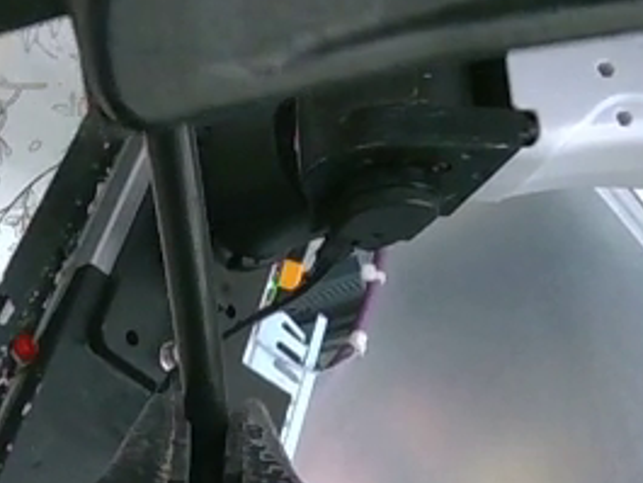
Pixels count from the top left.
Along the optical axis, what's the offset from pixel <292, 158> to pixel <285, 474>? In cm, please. -26.7 cm
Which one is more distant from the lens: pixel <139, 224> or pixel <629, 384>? Pixel <629, 384>
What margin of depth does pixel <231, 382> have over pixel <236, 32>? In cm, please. 33.8 cm
